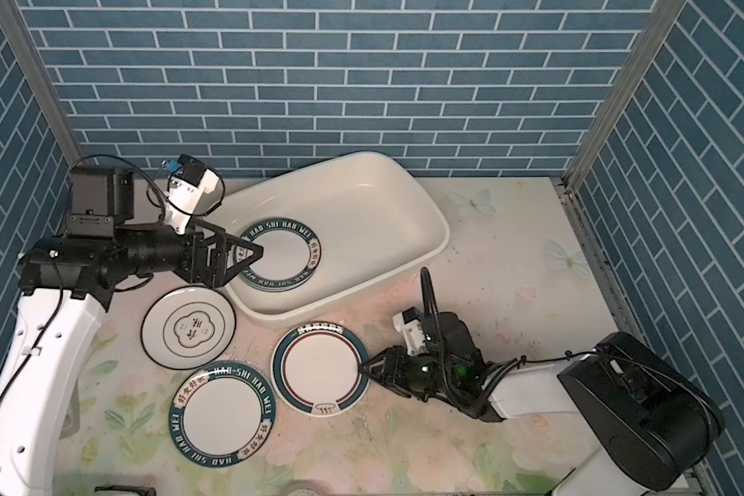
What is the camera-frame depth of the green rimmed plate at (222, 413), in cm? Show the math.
True size ≈ 18.0 cm
Edge pixels: (185, 376), (258, 450)
Size in pixels = sqrt((258 - 185)^2 + (450 - 376)^2) = 104 px
Focal length ≈ 510 px
Distance from the camera = focal length * true size / size in pixels = 510 * 18.0 / 104 = 88.3 cm
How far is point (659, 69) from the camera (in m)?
0.98
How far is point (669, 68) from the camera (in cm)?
95.0
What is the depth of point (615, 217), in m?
1.12
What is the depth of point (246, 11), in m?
0.94
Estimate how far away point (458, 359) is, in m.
0.74
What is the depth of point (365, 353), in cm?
93.9
